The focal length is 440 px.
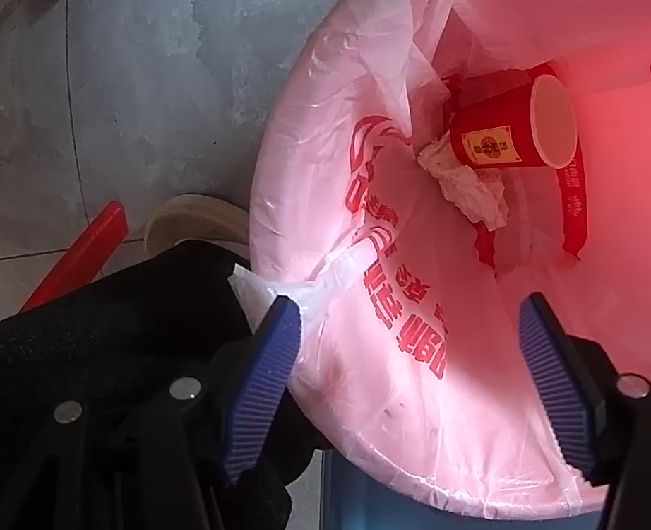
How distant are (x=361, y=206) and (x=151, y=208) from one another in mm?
324

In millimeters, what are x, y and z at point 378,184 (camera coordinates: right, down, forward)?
(32, -49, 261)

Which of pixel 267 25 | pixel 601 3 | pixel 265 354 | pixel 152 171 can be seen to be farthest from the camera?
pixel 152 171

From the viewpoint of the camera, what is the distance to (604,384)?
73mm

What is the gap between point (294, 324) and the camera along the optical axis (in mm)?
123

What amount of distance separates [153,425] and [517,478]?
167 millimetres

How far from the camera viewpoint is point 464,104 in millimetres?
312

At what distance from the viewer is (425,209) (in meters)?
0.32

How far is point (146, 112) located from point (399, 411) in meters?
0.40

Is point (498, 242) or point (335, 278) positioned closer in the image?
point (335, 278)

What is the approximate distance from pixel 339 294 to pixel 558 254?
10.18 inches

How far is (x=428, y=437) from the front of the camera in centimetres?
18.2

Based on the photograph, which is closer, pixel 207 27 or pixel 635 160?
pixel 635 160

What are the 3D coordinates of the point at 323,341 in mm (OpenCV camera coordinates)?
(-1, 28, 160)

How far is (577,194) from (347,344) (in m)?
0.27

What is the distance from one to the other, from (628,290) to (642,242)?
3.6cm

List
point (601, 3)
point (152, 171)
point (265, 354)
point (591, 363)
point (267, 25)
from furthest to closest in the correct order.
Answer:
point (152, 171), point (267, 25), point (601, 3), point (265, 354), point (591, 363)

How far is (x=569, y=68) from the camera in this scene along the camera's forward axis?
0.812 ft

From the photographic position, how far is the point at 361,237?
0.687 feet

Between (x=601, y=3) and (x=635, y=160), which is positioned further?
(x=635, y=160)

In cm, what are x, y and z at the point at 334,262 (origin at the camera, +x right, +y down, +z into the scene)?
(0.3, -0.1, 17.4)

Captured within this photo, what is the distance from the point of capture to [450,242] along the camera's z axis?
0.34 m

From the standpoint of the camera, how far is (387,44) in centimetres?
12.3
